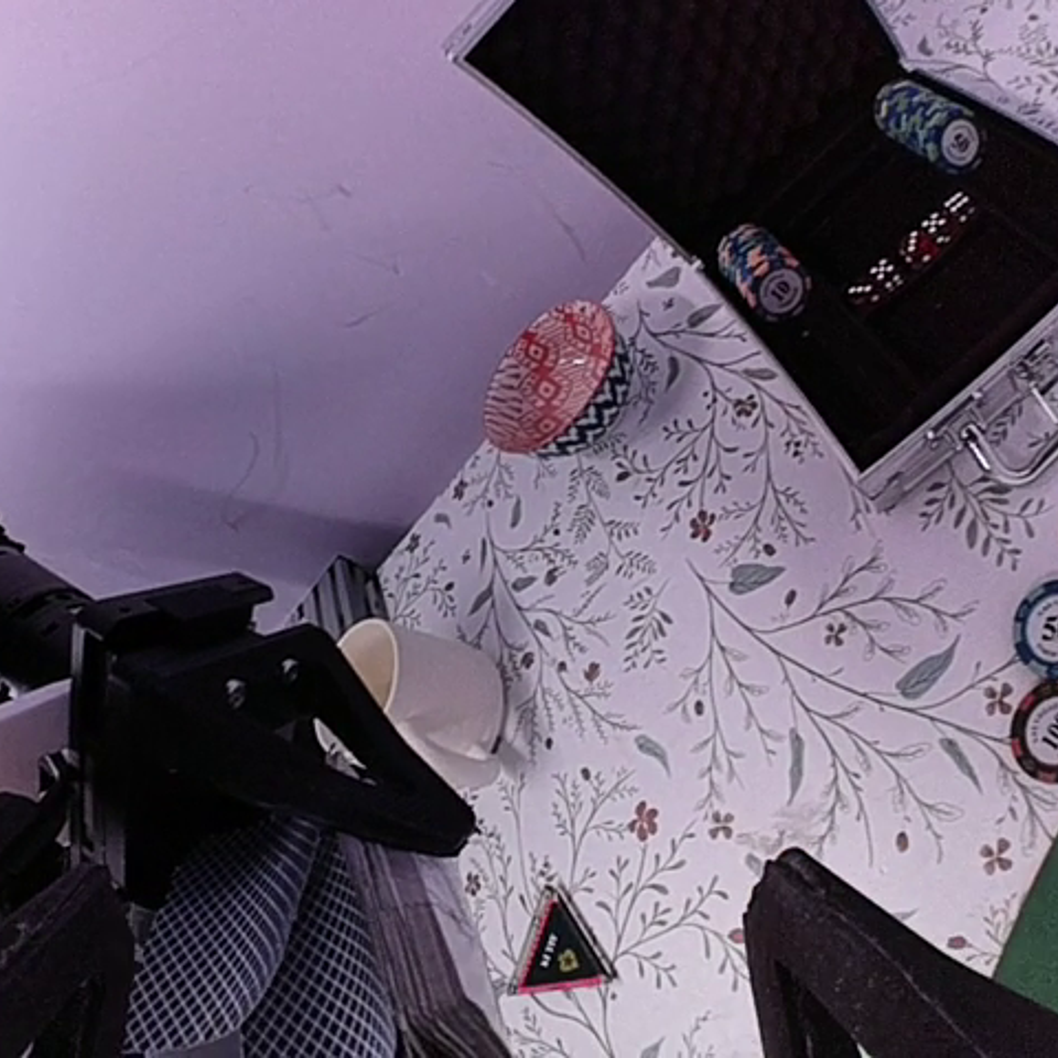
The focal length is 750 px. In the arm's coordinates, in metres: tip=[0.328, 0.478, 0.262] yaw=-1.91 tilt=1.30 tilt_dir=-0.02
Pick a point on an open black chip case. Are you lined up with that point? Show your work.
Open black chip case: pixel (823, 199)
Where the gripper would land if lowered vertically: (930, 929)
Offset right in the image: about 0.114 m (as if seen from straight overhead; perspective puts the point's pixel left of the landing spot)
Offset up in the image: about 0.368 m
Image right, in the arm's axes = (cos(yaw), sin(yaw)) = (cos(-1.91), sin(-1.91)) = (-0.333, -0.943)
Image up, in the arm's axes = (-sin(yaw), cos(yaw)) = (0.943, -0.333)
Move = offset right * image right + offset up * image up = 0.114 * (-0.333, -0.943) + 0.368 * (0.943, -0.333) = (0.309, -0.230) m
New position = tip + move = (0.328, 0.478) + (0.309, -0.230) = (0.637, 0.248) m
Length of the move = sqrt(0.309^2 + (-0.230)^2) = 0.385 m
Lined up (within 0.02 m)? 0.385 >= 0.02, so no
